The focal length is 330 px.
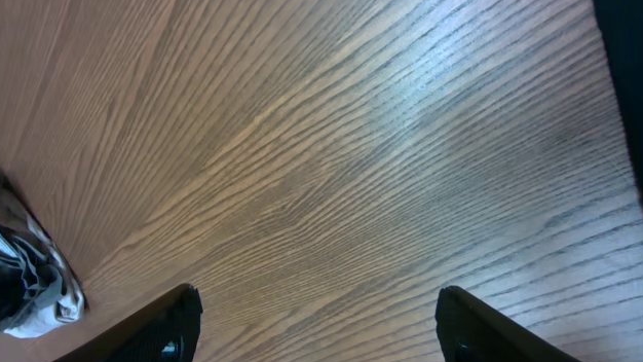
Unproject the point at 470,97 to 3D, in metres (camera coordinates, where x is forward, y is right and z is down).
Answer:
(0.200, 0.090, -0.050)

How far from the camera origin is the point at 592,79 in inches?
6.79

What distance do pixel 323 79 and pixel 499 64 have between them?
0.368ft

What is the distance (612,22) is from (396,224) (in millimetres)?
163

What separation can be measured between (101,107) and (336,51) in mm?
290

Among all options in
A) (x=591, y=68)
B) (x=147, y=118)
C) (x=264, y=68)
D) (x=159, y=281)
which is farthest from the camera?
(x=159, y=281)

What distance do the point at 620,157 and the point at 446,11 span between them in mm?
123

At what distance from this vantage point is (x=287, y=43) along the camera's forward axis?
0.243m

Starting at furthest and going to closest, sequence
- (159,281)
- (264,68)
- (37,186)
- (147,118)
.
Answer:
1. (37,186)
2. (159,281)
3. (147,118)
4. (264,68)

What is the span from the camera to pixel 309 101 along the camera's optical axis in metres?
0.249

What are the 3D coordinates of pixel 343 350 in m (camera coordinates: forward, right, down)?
(0.316, 0.021, 0.160)

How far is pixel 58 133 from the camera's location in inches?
16.61

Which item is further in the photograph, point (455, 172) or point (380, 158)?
point (380, 158)

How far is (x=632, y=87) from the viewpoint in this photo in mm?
165

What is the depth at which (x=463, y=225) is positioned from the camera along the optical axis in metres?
0.227

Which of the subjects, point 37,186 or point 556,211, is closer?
point 556,211

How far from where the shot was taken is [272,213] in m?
0.301

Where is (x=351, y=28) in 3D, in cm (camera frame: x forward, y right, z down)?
(21.9, 2.0, -10.0)

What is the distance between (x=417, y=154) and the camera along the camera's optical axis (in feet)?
0.741

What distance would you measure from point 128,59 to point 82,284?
16.10 inches

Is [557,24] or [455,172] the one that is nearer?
[557,24]

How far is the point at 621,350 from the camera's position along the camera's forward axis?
20.7 cm

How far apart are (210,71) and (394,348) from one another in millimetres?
285
